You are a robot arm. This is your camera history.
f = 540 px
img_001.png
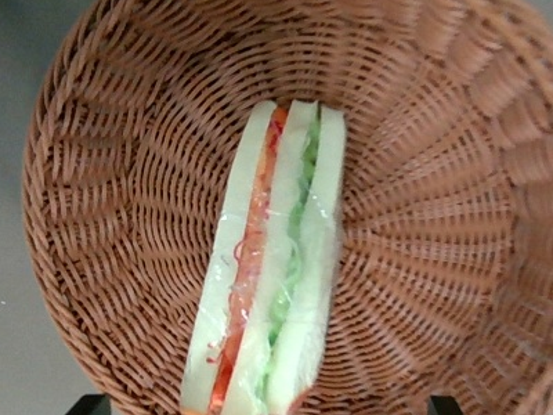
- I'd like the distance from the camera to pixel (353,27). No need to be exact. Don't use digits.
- Ten inches
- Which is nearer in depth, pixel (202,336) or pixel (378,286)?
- Pixel (202,336)
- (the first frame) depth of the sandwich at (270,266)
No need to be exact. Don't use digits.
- Nine inches
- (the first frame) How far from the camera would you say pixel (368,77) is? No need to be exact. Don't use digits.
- Eleven inches
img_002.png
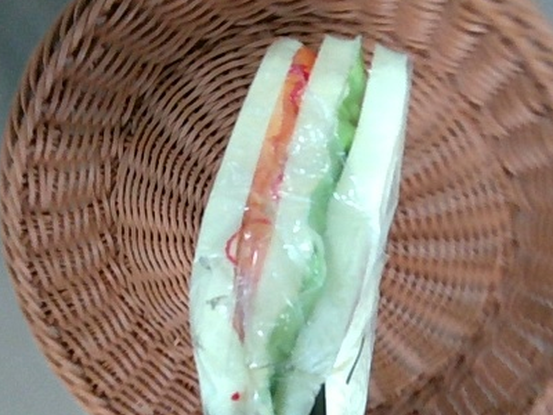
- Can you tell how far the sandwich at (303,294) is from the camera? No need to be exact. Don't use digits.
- Five inches
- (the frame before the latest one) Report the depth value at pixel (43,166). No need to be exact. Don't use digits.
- Eleven inches
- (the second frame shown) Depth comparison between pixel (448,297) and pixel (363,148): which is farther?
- Pixel (448,297)
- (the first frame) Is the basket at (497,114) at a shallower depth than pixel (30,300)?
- Yep
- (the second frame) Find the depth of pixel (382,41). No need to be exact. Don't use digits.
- Ten inches
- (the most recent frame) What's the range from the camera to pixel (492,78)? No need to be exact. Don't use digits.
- Nine inches
